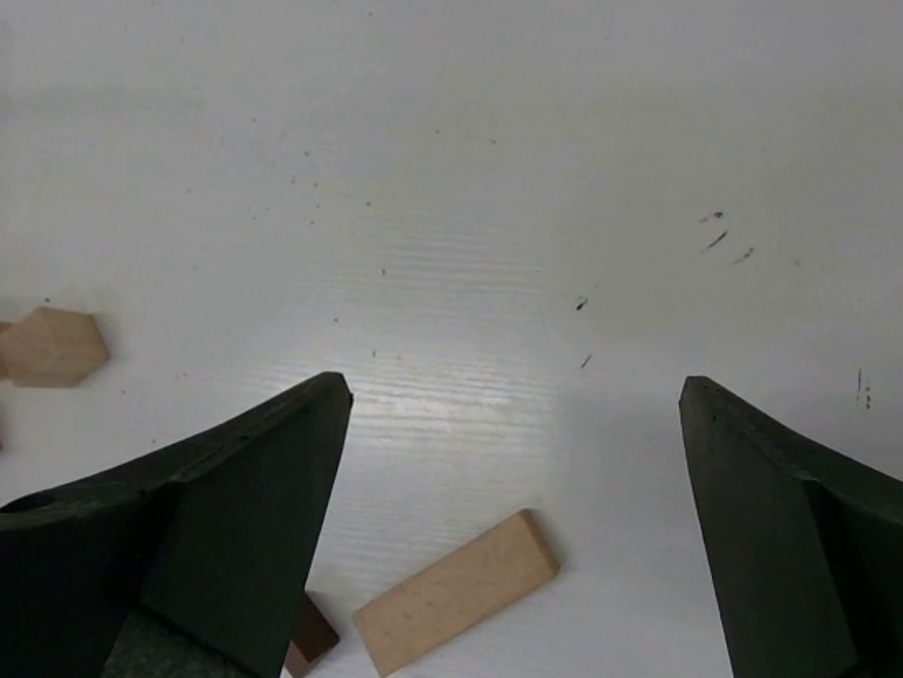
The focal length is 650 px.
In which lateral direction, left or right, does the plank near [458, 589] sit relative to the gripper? Aligning the TCP with the plank near [458, 589] requires a shift to the left.
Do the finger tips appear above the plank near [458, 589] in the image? Yes.
